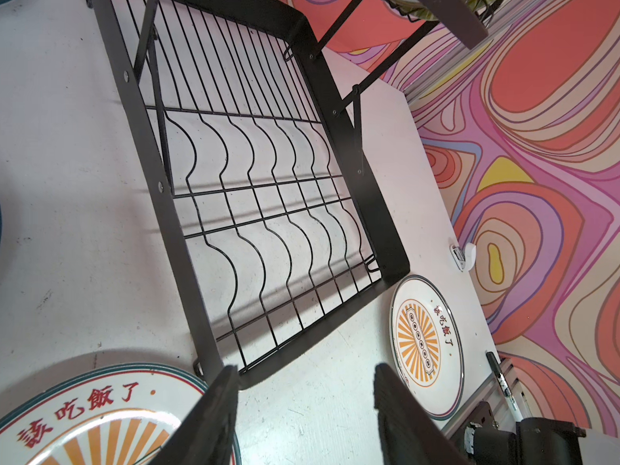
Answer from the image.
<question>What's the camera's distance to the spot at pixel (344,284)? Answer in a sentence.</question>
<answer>The photo places the spot at pixel (344,284) at a depth of 35.8 cm.</answer>
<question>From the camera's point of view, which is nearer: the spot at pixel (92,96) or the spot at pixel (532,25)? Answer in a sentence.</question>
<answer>Between the spot at pixel (92,96) and the spot at pixel (532,25), the one that comes first in depth is the spot at pixel (92,96).</answer>
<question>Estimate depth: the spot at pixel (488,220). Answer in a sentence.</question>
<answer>The distance between the lens and the spot at pixel (488,220) is 68.7 cm.</answer>
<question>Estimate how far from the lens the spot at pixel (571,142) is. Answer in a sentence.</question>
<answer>Seen from the camera, the spot at pixel (571,142) lies at a depth of 57.0 cm.</answer>
